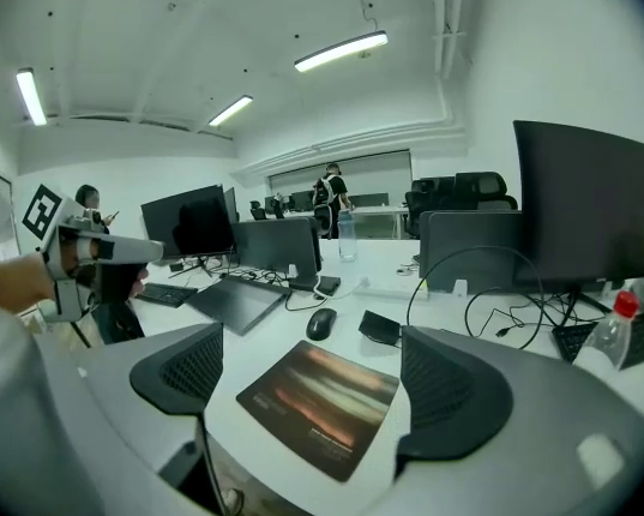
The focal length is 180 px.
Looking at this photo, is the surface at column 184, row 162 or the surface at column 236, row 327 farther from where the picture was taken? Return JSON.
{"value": "surface at column 184, row 162"}
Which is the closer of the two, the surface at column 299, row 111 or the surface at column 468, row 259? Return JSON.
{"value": "surface at column 468, row 259"}
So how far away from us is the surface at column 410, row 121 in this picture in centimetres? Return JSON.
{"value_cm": 213}
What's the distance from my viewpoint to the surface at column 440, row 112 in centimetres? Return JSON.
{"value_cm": 211}
